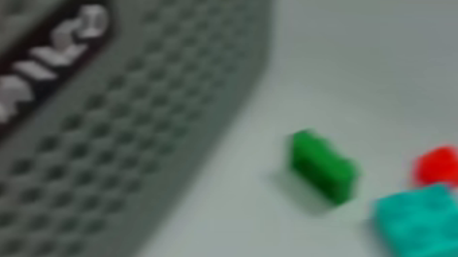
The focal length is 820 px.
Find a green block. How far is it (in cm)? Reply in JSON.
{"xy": [315, 163], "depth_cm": 31.8}
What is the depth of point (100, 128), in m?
0.238
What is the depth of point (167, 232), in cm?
30.9
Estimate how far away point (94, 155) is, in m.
0.240
